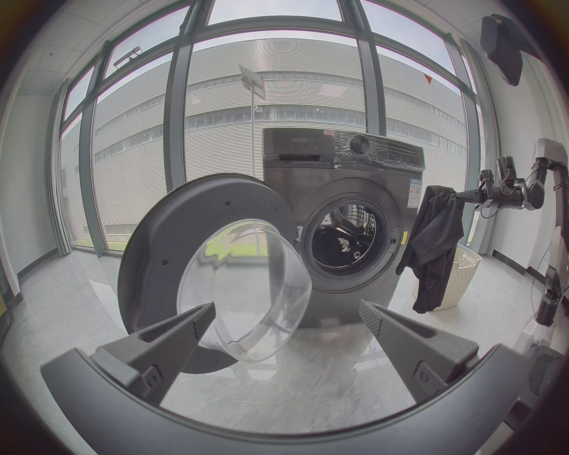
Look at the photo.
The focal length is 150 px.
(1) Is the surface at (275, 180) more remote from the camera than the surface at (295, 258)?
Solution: Yep.
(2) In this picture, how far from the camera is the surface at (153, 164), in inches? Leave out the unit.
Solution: 37.2
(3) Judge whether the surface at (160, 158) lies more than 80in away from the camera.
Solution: Nope.
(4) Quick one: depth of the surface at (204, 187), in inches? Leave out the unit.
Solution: 8.2
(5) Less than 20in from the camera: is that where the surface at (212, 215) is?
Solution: Yep.
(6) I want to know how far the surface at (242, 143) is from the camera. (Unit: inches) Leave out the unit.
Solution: 39.9
